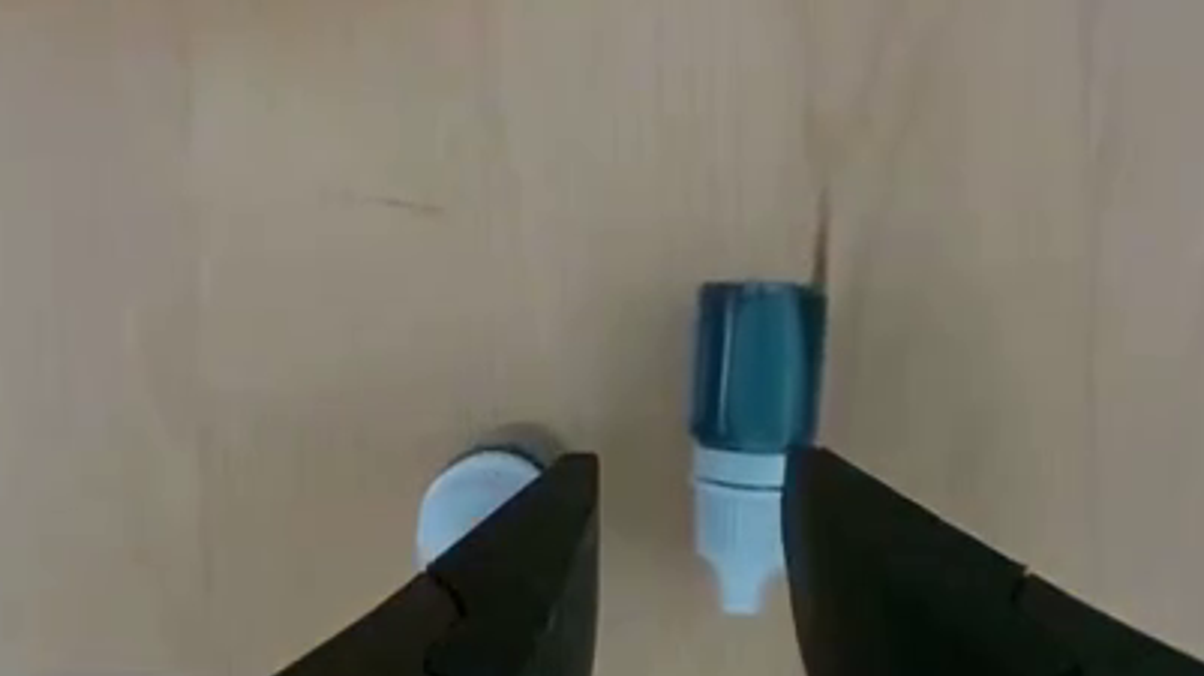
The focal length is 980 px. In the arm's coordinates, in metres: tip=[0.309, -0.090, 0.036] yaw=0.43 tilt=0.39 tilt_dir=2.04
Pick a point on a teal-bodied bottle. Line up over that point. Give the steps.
Teal-bodied bottle: at (752, 392)
Going straight down, the gripper lands at: (688, 471)
Gap right in the image: about 0.009 m
Gap up in the image: about 0.011 m
Image right, in the arm's axes = (cos(yaw), sin(yaw)) = (cos(0.43), sin(0.43)) = (0.909, 0.417)
Image up, in the arm's axes = (-sin(yaw), cos(yaw)) = (-0.417, 0.909)
Move = gap right * image right + gap up * image up = 0.009 * (0.909, 0.417) + 0.011 * (-0.417, 0.909) = (0.004, 0.014) m
Target = tip + move = (0.309, -0.090) + (0.004, 0.014) = (0.313, -0.076) m
Distance to move = sqrt(0.004^2 + 0.014^2) = 0.015 m
Lined up to begin with (within 0.02 m)? 0.015 < 0.02, so yes
